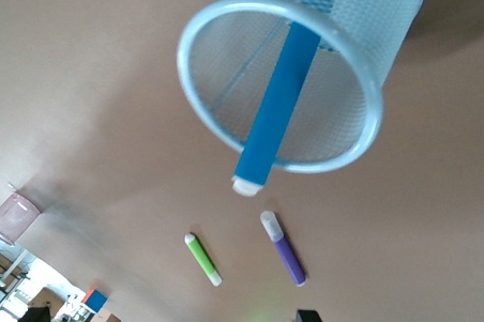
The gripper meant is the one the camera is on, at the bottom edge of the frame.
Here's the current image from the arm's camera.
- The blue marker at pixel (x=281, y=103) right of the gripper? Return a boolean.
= True
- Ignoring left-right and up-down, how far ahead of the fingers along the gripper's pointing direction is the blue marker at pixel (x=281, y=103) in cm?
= 3.5
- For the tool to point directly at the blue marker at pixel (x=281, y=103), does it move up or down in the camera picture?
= up
